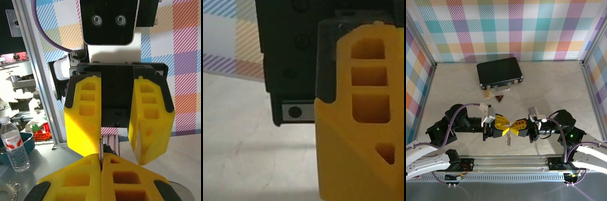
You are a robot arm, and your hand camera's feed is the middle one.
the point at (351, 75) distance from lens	4.6 in
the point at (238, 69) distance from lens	33.3 in
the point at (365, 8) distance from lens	5.8 in
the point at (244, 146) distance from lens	24.2 in
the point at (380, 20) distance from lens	5.5 in
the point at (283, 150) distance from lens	24.2 in
